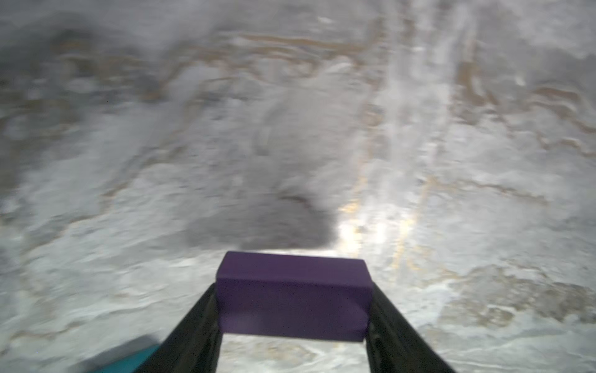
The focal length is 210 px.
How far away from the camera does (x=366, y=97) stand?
4.07 inches

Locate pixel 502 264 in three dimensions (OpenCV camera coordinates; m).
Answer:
(0.128, 0.050, 0.127)

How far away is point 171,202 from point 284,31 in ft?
0.32

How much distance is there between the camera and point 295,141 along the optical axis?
10.7 cm

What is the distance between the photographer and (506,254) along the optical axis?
126 millimetres

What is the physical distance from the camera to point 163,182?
109mm

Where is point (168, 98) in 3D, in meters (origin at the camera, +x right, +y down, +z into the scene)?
(-0.060, -0.035, 0.100)

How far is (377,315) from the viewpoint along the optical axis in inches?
3.04

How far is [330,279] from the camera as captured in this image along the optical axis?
81 millimetres

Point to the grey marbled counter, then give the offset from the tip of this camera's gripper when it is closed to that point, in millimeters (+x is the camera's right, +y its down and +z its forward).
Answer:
(290, 129), offset (-2, -73, 10)

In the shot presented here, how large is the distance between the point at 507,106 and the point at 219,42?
0.482 feet

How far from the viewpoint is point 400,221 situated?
118mm

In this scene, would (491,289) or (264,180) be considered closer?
(264,180)

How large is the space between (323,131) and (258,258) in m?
0.06

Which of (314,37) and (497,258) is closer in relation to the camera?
(314,37)

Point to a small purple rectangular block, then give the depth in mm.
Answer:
(291, 270), 84 mm

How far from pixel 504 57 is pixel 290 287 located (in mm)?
143

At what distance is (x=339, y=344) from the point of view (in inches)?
5.38
